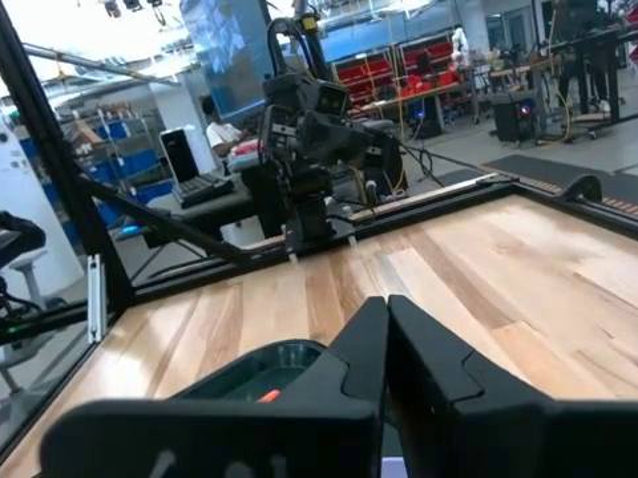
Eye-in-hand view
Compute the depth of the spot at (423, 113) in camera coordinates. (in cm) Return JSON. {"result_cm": 427}
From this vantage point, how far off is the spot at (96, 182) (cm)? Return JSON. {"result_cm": 73}
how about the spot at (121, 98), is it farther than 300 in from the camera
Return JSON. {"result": false}
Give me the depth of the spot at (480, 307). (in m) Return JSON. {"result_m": 0.45}
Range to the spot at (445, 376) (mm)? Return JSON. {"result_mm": 64}
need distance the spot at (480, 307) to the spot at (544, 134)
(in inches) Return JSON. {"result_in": 155}
